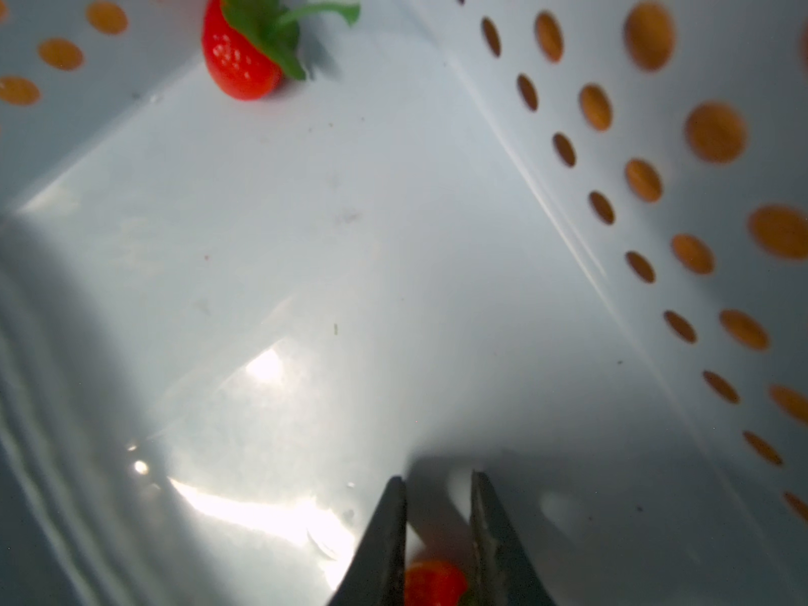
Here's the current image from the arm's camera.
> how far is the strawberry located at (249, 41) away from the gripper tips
5.0 in.
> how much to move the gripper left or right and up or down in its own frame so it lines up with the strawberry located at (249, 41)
Left: 1.9 in, up: 4.2 in.
